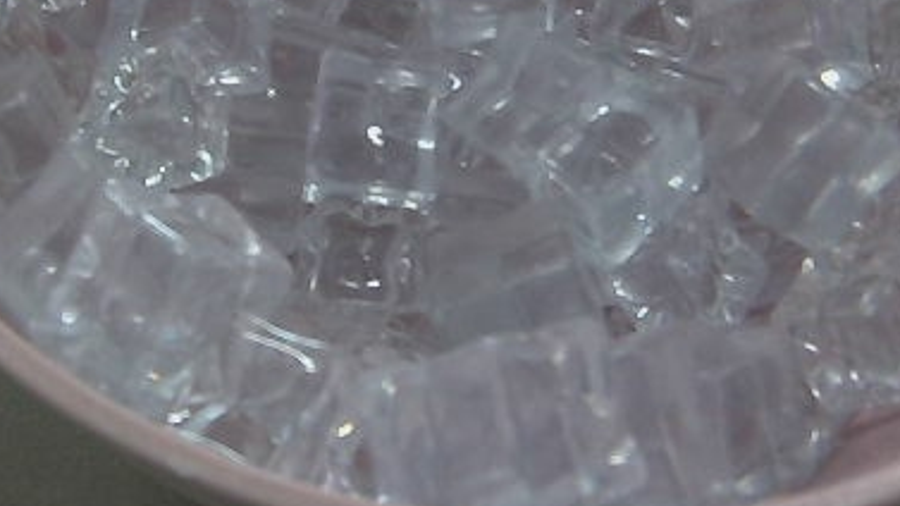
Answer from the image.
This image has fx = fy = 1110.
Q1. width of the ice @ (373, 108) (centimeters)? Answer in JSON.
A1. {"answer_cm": 2.2}

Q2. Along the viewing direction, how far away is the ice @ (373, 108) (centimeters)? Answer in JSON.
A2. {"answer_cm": 19.8}

